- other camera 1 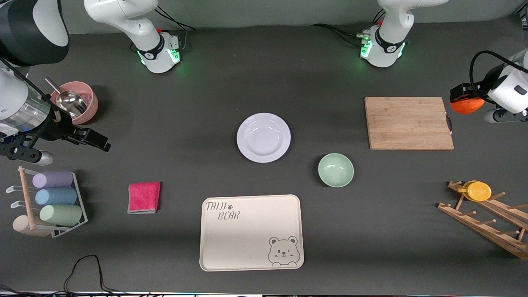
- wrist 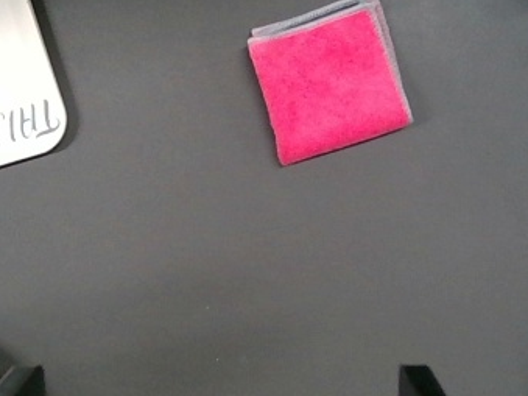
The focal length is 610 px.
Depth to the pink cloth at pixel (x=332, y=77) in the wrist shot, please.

52.3 centimetres

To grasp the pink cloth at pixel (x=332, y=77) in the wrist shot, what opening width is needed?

11.8 centimetres

